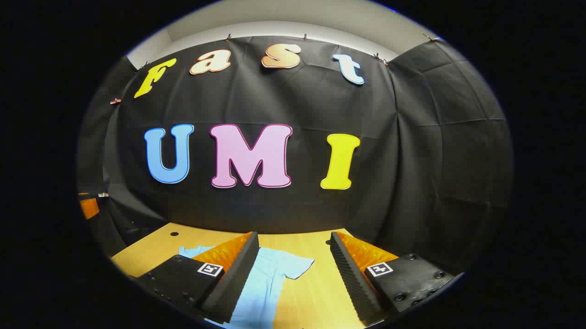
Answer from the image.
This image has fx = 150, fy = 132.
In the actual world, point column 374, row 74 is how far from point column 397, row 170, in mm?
around 760mm

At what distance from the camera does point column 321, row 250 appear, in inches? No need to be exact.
around 21in

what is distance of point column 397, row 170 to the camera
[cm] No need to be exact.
around 71cm

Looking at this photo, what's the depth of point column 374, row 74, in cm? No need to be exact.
around 73cm

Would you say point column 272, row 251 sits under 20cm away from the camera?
no

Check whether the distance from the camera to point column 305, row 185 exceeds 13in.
yes

